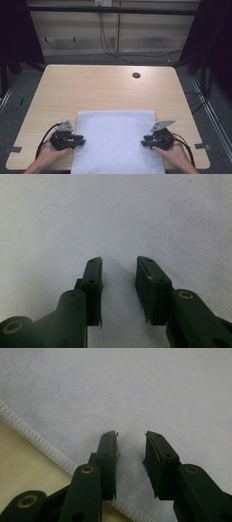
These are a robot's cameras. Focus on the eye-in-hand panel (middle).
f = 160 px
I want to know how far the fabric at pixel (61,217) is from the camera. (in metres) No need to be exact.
~0.17 metres
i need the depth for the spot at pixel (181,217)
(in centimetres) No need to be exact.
~16 centimetres
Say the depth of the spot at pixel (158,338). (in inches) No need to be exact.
~5 inches
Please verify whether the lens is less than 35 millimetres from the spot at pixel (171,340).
No
